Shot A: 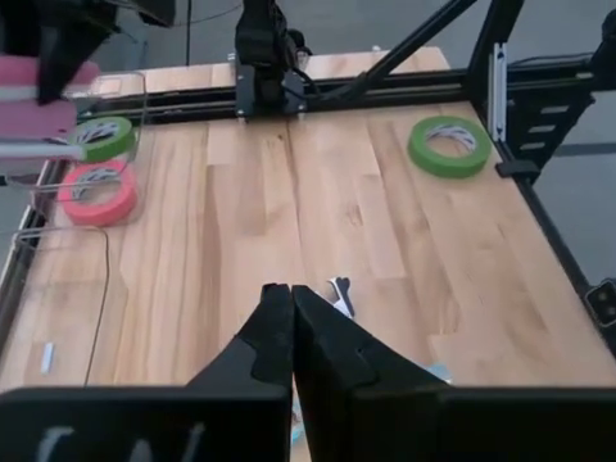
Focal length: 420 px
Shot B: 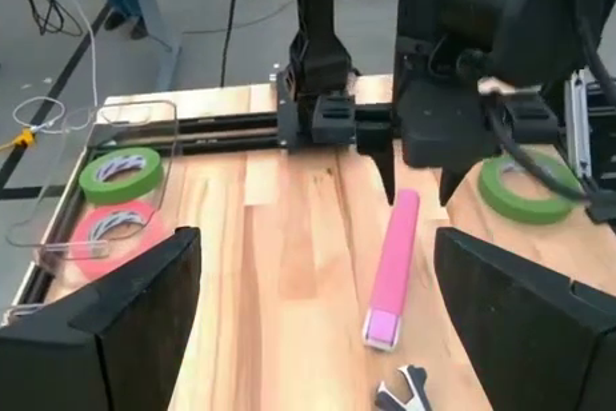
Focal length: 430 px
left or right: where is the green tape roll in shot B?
left
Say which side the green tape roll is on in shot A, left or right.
right
